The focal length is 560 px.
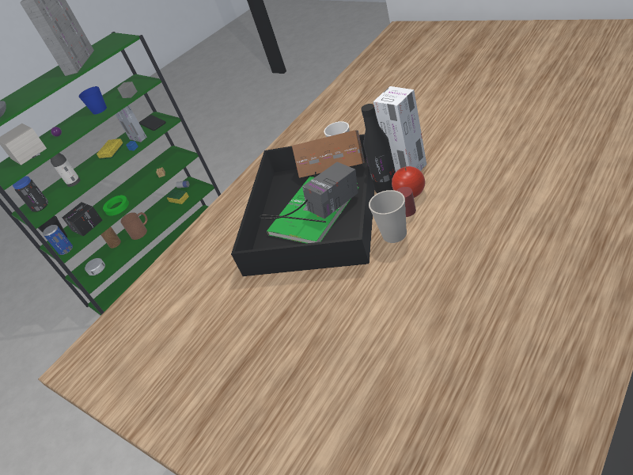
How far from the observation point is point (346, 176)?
4.326 ft

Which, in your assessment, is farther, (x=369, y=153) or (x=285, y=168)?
(x=285, y=168)

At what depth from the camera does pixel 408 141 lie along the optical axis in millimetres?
1317

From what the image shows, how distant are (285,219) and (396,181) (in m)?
0.289

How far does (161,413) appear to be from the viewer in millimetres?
1071

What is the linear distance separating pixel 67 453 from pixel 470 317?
1.784 metres

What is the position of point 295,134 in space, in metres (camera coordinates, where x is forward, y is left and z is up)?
(1.691, 0.064, 0.312)

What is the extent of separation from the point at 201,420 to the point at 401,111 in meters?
0.781

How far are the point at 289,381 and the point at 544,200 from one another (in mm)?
671

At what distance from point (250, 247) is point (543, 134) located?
2.537ft

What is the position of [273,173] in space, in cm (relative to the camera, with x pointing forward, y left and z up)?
(155.7, 12.1, 17.9)

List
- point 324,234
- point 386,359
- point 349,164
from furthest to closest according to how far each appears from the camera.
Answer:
point 349,164 → point 324,234 → point 386,359

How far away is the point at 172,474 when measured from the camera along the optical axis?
6.368 ft

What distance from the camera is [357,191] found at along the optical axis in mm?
1374

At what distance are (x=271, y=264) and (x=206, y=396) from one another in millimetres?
324

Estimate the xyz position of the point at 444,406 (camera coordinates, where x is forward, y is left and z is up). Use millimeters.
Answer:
(926, -213, -282)

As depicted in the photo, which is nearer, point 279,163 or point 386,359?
point 386,359

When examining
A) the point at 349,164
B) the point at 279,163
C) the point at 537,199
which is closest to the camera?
the point at 537,199

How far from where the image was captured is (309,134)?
1.669 m

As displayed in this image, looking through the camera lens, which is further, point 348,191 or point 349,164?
point 349,164

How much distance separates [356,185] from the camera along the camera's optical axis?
1362 mm

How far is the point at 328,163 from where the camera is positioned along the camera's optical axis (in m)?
1.450

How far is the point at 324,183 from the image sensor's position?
1306 millimetres
